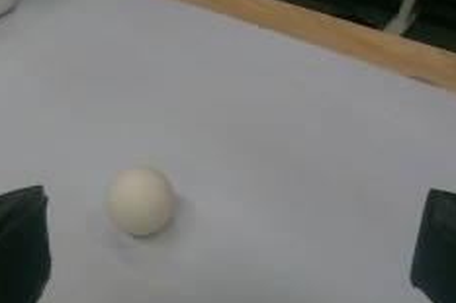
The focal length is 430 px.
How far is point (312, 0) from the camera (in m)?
1.782
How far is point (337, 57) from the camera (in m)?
0.378
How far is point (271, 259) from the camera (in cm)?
24.4
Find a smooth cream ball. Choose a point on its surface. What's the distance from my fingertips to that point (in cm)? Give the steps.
Where the fingertips would meet: at (220, 210), depth ≈ 11.2 cm
Smooth cream ball: at (139, 192), depth ≈ 23.1 cm
Forward = object depth − fingertip depth = 23.1 − 11.2 = 11.9 cm
Right of the fingertips ≈ -3.4 cm
Down from the fingertips ≈ -0.3 cm
Distance = √(forward² + right² + down²) = √(11.9² + (-3.4)² + (-0.3)²) = 12.4 cm
